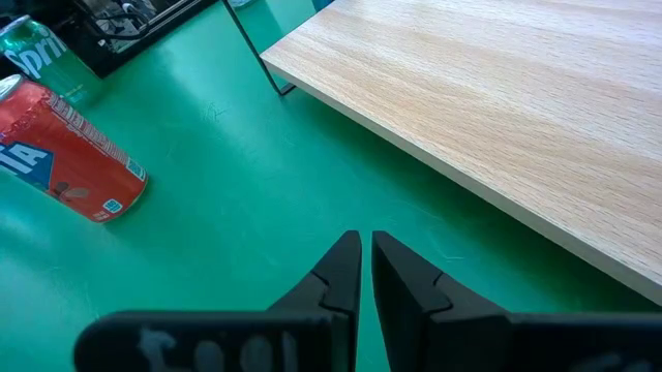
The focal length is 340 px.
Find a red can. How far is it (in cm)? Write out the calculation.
Pixel: (58, 153)
Endpoints: (41, 189), (81, 117)
Span in the image = sqrt((81 - 41)^2 + (189 - 117)^2) = 82 px
True span: about 6.3 cm
Distance from the camera = focal length * true span / span in the image = 340 * 6.3 / 82 = 26.1 cm
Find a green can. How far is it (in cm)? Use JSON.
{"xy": [33, 48], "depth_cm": 44.1}
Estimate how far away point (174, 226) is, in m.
0.27
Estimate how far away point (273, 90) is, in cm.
35.3
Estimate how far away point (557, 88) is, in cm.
16.3
